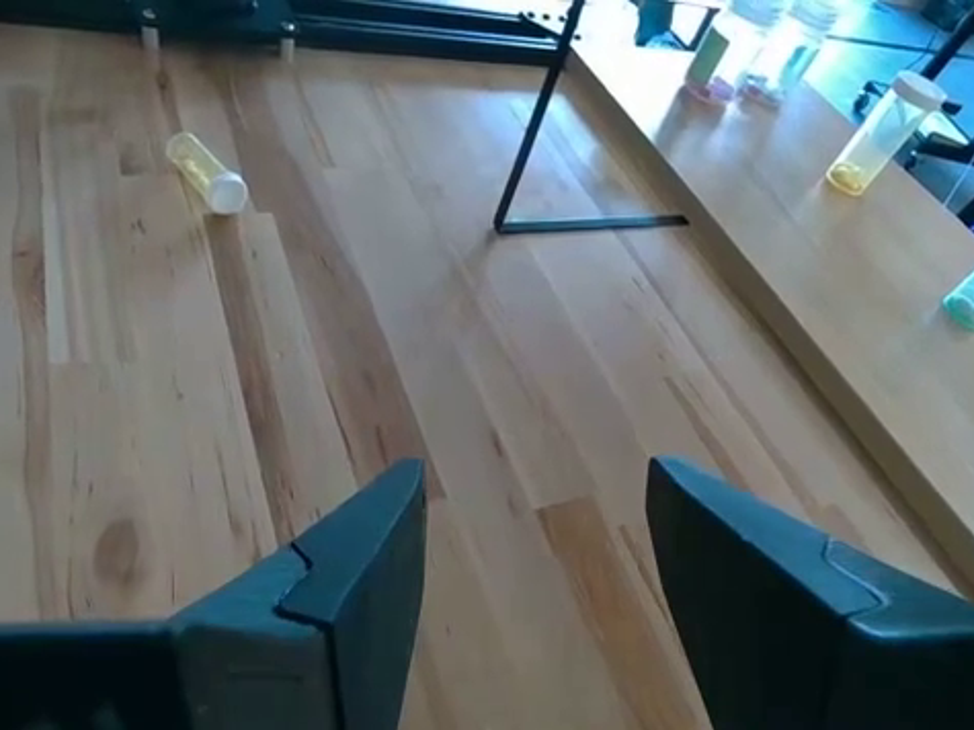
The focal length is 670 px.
1. Counting sideways only, which of the white cap at (915, 89) or the yellow bottle at (222, 187) sits farther from the right side of the frame?
the yellow bottle
2. Which side should I shove the yellow bottle at (222, 187) from, right or left, so it slides out of the frame across the more distant side edge?
left
3. Turning the image 90 degrees clockwise, in which half would the white cap at (915, 89) land, top or bottom?
bottom
